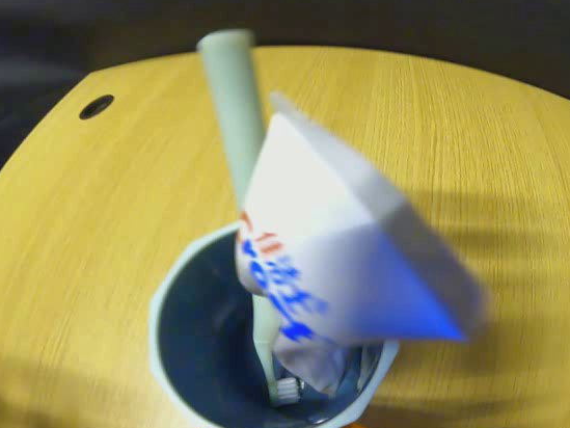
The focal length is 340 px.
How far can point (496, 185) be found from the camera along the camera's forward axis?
230 millimetres

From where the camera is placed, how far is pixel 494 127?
0.270 m

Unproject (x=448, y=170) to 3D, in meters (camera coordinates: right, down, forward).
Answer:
(0.128, -0.045, 0.243)

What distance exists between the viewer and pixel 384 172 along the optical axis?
0.820ft

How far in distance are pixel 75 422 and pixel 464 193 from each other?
1.171 ft

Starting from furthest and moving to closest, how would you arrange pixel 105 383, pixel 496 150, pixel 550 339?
pixel 496 150 → pixel 105 383 → pixel 550 339

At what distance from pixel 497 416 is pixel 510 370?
3.4cm

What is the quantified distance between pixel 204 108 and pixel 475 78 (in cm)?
31.3

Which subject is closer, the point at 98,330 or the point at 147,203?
the point at 98,330

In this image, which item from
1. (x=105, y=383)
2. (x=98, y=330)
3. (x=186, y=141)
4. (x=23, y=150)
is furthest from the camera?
(x=23, y=150)

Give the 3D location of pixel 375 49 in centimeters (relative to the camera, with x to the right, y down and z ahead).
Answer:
(11.3, -25.0, 37.5)

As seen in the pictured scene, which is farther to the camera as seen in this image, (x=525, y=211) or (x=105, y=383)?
(x=525, y=211)

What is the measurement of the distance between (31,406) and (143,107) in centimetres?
38.5

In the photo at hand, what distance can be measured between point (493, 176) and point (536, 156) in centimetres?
7.0

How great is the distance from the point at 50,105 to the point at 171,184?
1.405 ft

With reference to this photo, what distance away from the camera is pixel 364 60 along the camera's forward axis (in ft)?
1.163

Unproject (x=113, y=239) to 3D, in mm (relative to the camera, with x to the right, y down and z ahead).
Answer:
(-143, 18, 253)

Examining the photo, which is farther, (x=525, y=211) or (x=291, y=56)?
(x=291, y=56)

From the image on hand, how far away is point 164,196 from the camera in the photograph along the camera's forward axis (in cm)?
26.9

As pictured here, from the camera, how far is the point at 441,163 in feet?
0.815

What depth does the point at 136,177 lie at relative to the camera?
29.2cm

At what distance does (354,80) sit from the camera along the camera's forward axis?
1.079ft

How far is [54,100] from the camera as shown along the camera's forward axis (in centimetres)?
46.0
